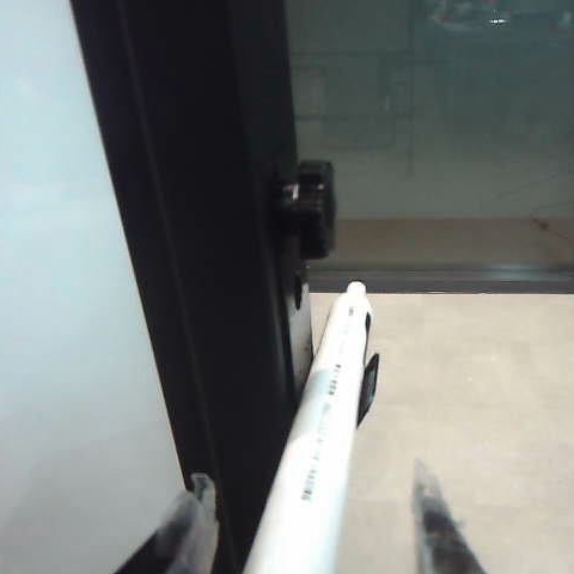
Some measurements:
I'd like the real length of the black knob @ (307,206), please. 21 millimetres
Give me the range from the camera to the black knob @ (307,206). 114 millimetres
